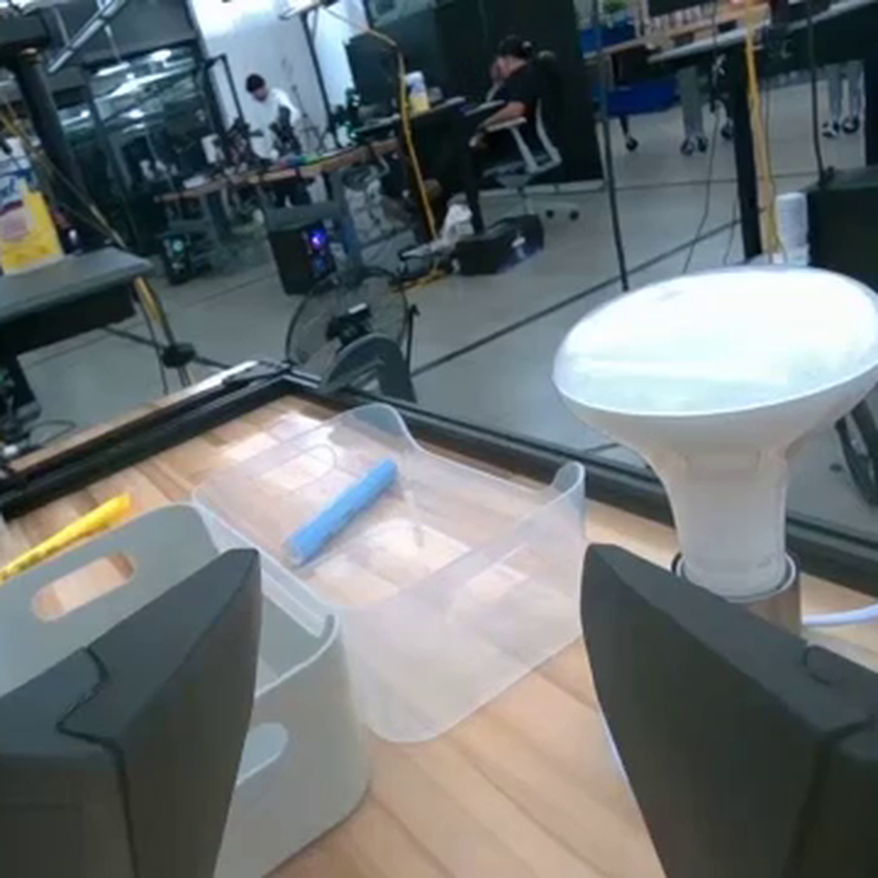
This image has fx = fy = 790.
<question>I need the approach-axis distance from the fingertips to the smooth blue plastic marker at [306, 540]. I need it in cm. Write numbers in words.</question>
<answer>thirty-seven centimetres</answer>
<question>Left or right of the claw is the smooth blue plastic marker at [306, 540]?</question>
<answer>left</answer>
